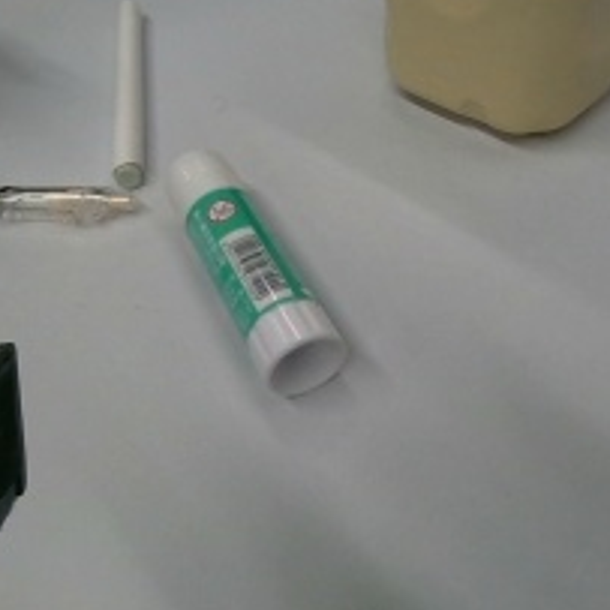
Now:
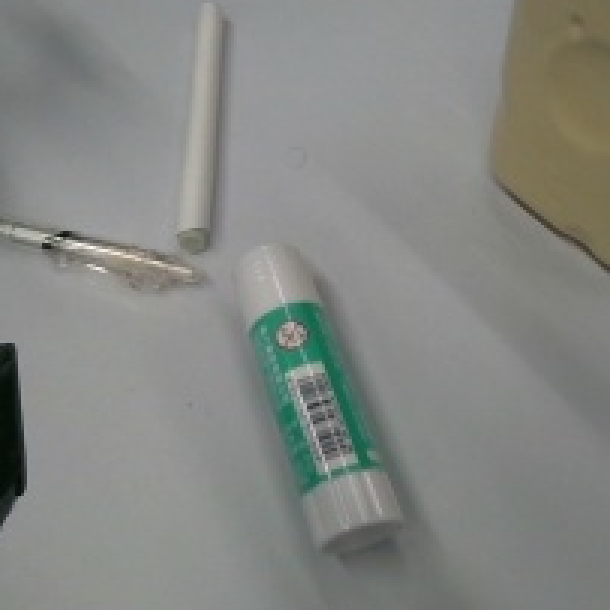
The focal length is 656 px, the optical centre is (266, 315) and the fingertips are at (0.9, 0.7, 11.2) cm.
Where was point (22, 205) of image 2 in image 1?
out of view
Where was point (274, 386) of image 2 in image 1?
[211, 256]
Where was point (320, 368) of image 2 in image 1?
[250, 231]
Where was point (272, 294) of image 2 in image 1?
[201, 186]
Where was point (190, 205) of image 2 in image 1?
[123, 145]
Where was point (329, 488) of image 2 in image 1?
[267, 319]
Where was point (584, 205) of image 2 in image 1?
[469, 76]
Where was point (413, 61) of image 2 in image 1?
[314, 20]
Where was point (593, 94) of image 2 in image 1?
out of view
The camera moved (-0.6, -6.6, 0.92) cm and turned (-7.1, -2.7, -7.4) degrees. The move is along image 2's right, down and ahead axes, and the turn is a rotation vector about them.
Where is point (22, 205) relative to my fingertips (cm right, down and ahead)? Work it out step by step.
Match in image 1: out of view, so can't triangulate
Estimated depth ≈ 28.1 cm
Right of the camera = (x - centre x) * depth / focal length = (22 - 266) * 28.1 / 656 = -10.5 cm
Down from the camera = (y - centre y) * depth / focal length = (205 - 315) * 28.1 / 656 = -4.7 cm
Offset = (right, down, depth) - fingertips = (-10.5, -4.7, 28.1) - (0.9, 0.7, 11.2) = (-11.4, -5.4, 16.9) cm
Would the fingertips close on that exact spot? no
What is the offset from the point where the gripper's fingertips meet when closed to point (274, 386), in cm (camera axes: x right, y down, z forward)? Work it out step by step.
Match in image 1: (211, 256)
Lens distortion: small
Corrected for the turn = (211, 256) rotated by (7.1, 2.7, 7.4) degrees = (255, 168)
Parallax in y = 168 - 386 = -218 px
Pixels from centre = 168 - 315 = -147 px
Depth = (focal length * move down - pixels from centre * move ahead) / parallax = (656 * (-6.6) - (-147) * 0.92) / (-218) = (-4329.6 - (-135.24)) / (-218) = -4194.36 / (-218) = 19.2 cm
Right of the camera = (x - centre x) * depth / focal length = (274 - 266) * 19.2 / 656 = 0.2 cm
Down from the camera = (y - centre y) * depth / focal length = (386 - 315) * 19.2 / 656 = 2.1 cm
Offset = (right, down, depth) - fingertips = (0.2, 2.1, 19.2) - (0.9, 0.7, 11.2) = (-0.7, 1.4, 8.0) cm
Would the fingertips close on that exact spot? no
